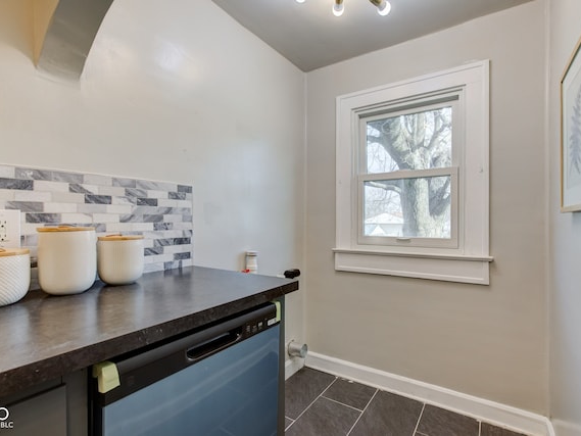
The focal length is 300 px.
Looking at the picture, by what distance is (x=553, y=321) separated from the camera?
4.81 ft

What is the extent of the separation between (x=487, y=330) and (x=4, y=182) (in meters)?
2.29

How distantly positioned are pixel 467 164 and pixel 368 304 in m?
1.10

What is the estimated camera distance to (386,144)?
6.95 feet

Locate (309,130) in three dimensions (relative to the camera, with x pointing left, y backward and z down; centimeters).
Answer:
(-15, -237, -70)

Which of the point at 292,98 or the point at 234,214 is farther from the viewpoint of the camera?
the point at 292,98

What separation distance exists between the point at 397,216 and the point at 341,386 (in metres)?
1.21

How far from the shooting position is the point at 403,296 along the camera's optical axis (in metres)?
1.96

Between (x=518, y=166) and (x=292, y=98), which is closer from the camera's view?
(x=518, y=166)

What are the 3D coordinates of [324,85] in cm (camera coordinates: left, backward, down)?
(-26, -231, -103)

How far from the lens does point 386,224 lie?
209 cm

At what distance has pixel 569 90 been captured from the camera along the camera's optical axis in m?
1.12

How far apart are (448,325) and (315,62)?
2.03 m

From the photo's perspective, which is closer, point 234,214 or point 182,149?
point 182,149

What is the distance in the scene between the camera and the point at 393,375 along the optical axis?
77.7 inches

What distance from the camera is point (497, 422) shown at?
5.43 ft

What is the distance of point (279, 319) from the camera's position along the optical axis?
1047 millimetres

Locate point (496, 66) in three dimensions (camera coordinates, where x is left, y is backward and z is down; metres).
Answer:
(-1.18, -1.69, -0.86)

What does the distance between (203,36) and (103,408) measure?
1.64 m

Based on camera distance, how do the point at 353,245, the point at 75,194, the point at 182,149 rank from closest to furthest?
the point at 75,194 < the point at 182,149 < the point at 353,245

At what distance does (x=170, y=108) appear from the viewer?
4.52 ft

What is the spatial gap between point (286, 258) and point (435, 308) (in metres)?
1.02

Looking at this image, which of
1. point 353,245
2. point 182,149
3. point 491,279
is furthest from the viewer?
point 353,245
